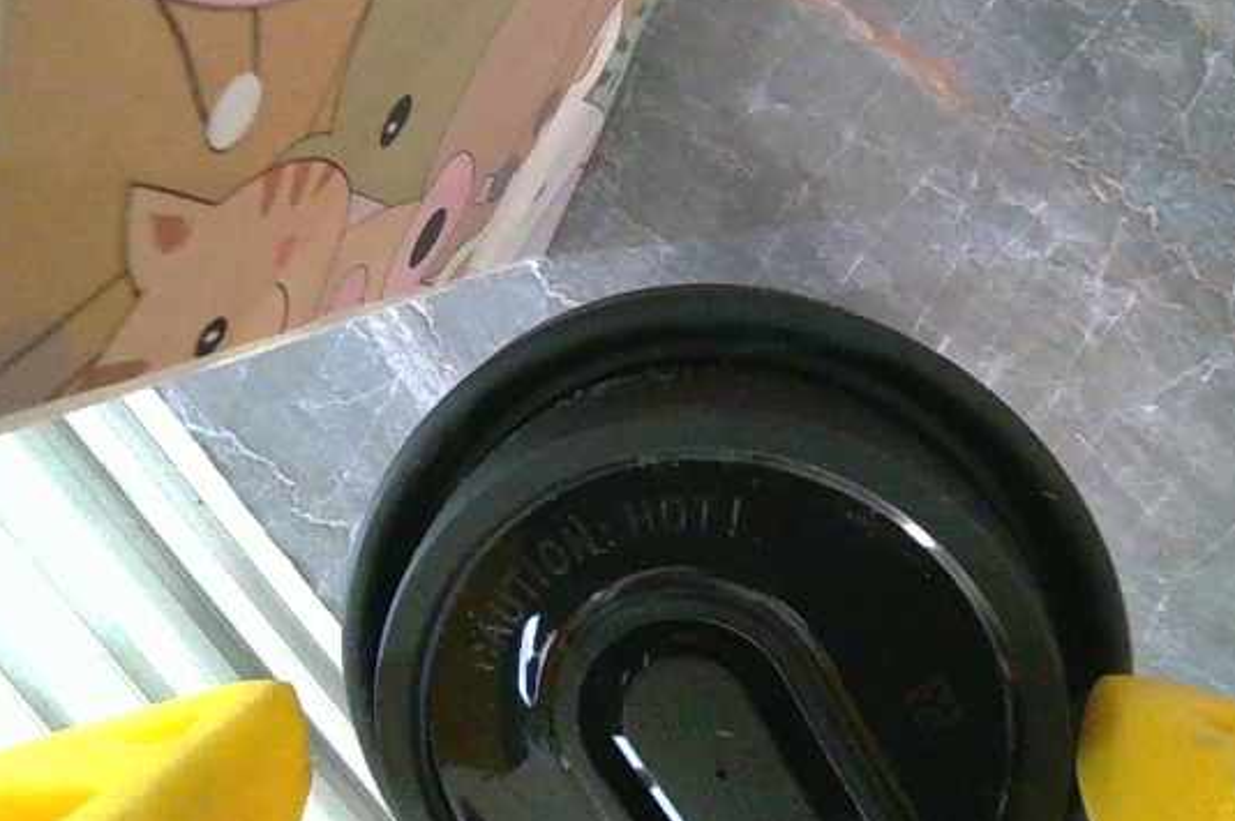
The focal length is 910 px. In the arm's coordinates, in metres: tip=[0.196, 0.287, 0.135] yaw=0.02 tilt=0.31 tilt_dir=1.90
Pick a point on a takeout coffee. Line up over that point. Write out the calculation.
Takeout coffee: at (725, 646)
Spot straight below the gripper: (691, 721)
Offset right in the picture: about 0.004 m
Offset up in the picture: about 0.010 m
Picture right, in the arm's axes = (cos(yaw), sin(yaw)) = (cos(0.02), sin(0.02)) = (1.000, 0.020)
Picture up, in the arm's axes = (-sin(yaw), cos(yaw)) = (-0.020, 1.000)
Move = offset right * picture right + offset up * picture up = 0.004 * (1.000, 0.020) + 0.010 * (-0.020, 1.000) = (0.004, 0.010) m
Target = tip + move = (0.196, 0.287) + (0.004, 0.010) = (0.200, 0.297) m
Length of the move = sqrt(0.004^2 + 0.010^2) = 0.011 m
Lined up already (within 0.02 m)? 0.011 < 0.02, so yes
